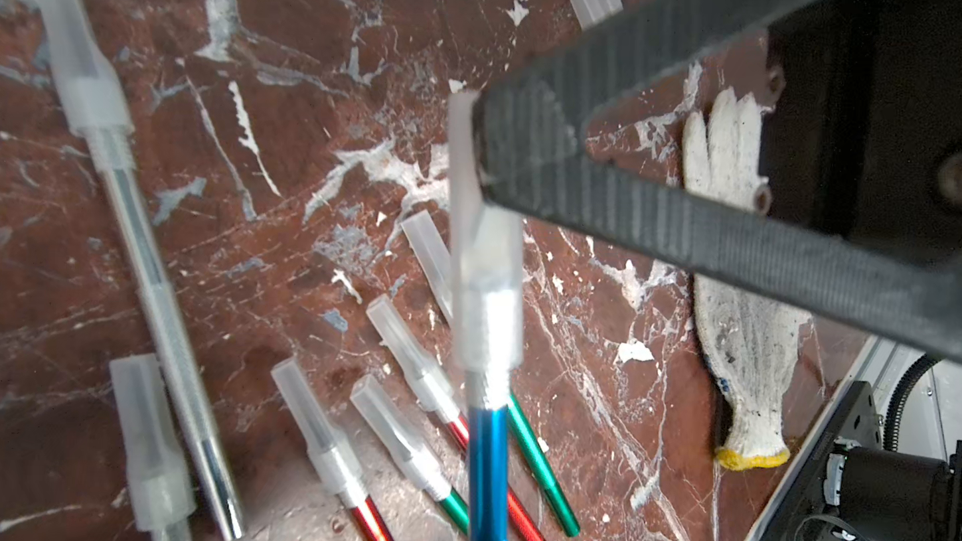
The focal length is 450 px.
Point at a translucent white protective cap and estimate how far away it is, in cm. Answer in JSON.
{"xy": [333, 458], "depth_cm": 13.5}
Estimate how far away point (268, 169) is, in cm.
13.6
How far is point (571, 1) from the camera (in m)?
0.212
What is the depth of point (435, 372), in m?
0.154
